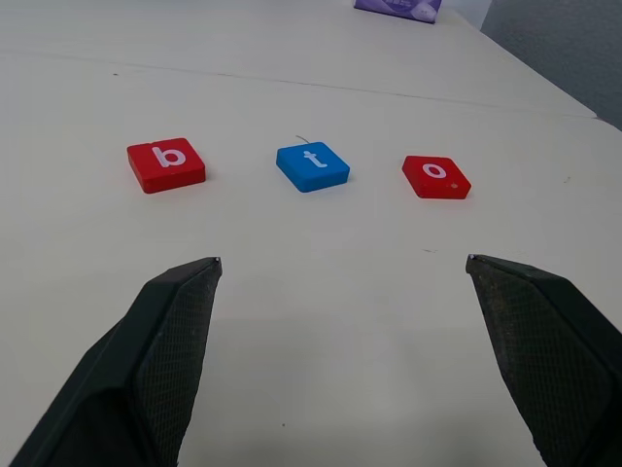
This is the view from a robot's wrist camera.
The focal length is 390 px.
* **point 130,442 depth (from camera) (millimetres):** 60
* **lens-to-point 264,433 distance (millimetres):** 118
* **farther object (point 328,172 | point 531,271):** point 328,172
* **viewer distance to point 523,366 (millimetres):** 78
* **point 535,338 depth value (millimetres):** 74
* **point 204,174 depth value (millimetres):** 212
